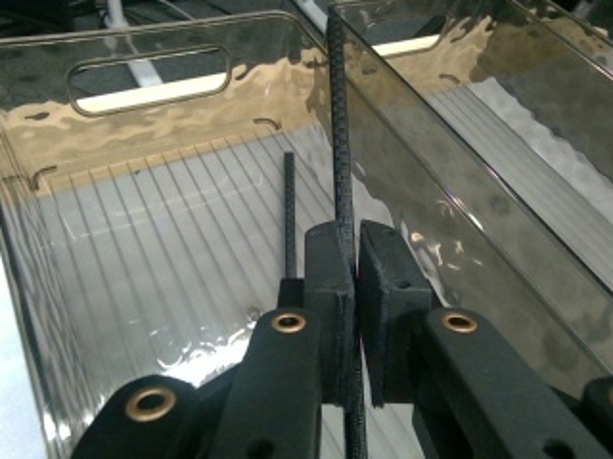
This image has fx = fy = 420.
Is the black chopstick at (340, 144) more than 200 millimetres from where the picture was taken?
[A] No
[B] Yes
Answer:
A
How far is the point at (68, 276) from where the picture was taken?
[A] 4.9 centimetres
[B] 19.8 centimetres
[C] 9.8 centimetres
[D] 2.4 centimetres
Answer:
B
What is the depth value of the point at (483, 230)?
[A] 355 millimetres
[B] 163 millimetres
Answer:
B
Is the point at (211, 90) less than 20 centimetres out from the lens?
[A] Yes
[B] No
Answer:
B
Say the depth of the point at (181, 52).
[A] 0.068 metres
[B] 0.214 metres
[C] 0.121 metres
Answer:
B
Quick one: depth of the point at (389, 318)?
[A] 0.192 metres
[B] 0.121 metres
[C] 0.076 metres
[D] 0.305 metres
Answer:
C
